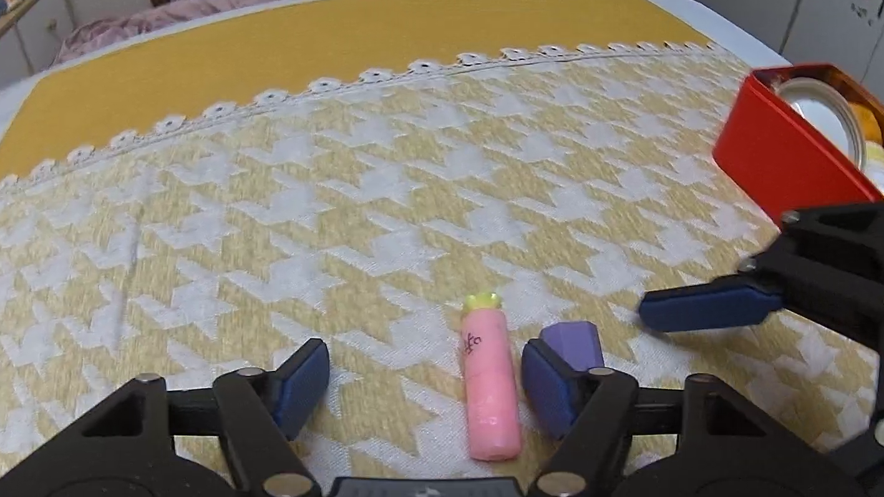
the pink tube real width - 0.016 m
